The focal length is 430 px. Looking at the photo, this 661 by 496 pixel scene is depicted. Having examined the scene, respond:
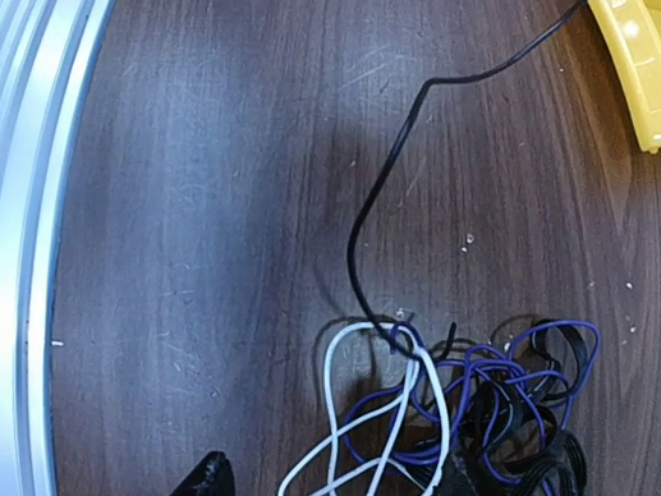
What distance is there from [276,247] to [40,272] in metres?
0.113

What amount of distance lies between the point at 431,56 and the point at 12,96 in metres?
0.223

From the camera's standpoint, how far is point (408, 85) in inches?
7.45

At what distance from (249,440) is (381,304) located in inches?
3.05

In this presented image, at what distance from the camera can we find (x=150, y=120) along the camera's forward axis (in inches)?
7.19

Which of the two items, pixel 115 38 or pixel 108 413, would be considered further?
pixel 115 38

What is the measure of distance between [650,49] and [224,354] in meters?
0.241

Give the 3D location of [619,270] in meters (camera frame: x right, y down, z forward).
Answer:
(0.141, 0.011, 0.179)

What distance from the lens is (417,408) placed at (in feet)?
0.540

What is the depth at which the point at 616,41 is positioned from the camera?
0.544 ft

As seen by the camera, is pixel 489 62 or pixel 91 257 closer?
pixel 91 257

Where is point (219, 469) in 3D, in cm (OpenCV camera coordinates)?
(-2.4, 4.9, 8.5)

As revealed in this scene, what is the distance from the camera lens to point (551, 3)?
203 millimetres

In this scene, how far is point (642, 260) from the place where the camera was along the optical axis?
0.593 ft

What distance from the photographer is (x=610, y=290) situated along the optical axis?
0.178m

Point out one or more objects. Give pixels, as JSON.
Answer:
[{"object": "black cable", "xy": [366, 210]}]

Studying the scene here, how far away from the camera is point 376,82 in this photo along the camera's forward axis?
18.9 centimetres
